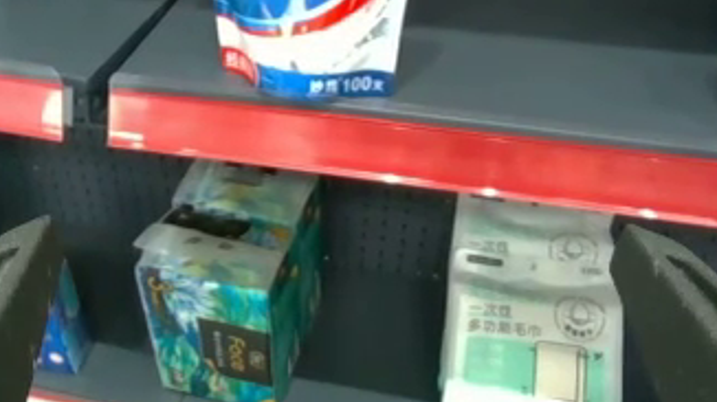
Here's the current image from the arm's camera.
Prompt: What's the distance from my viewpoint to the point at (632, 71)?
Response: Approx. 20.9 in

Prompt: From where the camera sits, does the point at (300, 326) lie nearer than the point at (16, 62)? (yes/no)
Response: No

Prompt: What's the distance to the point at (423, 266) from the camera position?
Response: Approx. 34.3 in

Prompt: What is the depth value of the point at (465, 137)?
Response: Approx. 18.2 in

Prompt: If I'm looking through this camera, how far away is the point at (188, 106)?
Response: Approx. 18.7 in

